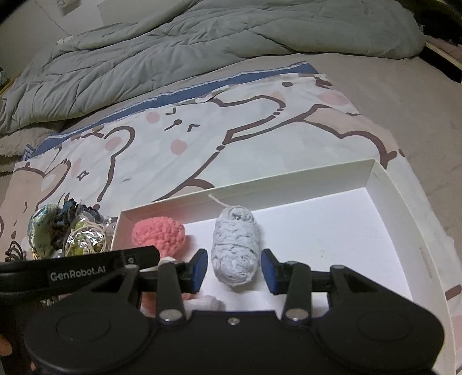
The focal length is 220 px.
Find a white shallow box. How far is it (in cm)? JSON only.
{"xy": [342, 214], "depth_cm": 23.4}
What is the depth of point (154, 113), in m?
0.425
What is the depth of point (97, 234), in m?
0.231
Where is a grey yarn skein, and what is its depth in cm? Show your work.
Pixel: (234, 253)
Endpoints: (212, 246), (259, 246)
Apparent size = 259 - 212 = 47 px
True size ≈ 4.4 cm
Distance = focal length * true size / apparent size = 220 * 4.4 / 47 = 20.6 cm
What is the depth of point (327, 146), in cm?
29.2
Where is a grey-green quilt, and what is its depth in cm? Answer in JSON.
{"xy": [104, 67], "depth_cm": 52.0}
